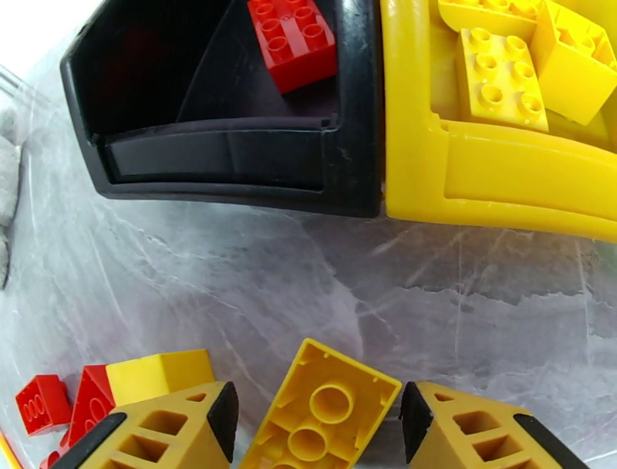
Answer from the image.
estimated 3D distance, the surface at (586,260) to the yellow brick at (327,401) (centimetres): 11.2
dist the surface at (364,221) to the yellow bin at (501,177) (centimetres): 5.7
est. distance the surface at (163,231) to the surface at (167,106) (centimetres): 6.3
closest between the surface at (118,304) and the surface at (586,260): surface at (586,260)
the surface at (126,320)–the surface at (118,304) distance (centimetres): 1.0
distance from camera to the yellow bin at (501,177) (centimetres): 7.1
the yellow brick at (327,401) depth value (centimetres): 8.7
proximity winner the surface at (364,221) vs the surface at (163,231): surface at (364,221)
